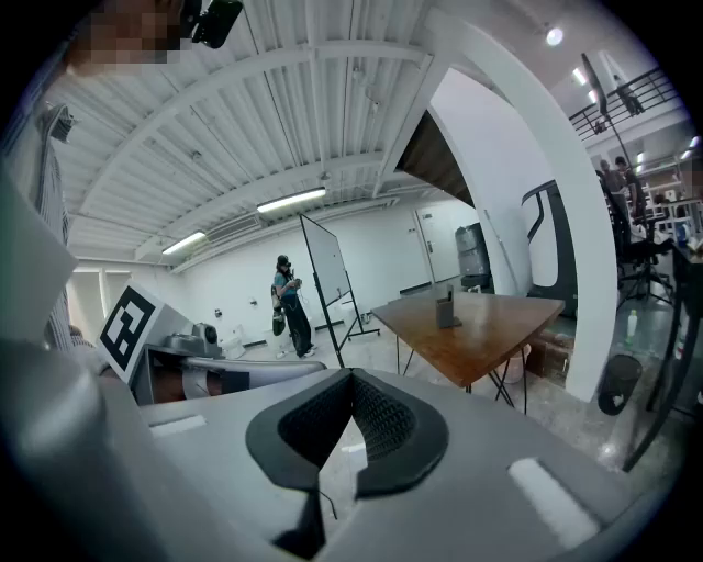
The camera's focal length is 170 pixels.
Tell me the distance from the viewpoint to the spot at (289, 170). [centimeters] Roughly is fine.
214cm.

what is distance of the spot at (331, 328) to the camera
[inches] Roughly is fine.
63in.

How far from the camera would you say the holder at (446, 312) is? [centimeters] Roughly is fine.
58cm.

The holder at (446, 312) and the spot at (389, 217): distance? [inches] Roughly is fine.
145in.

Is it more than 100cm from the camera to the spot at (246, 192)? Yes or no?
Yes.

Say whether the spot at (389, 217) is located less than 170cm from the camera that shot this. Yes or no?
No.

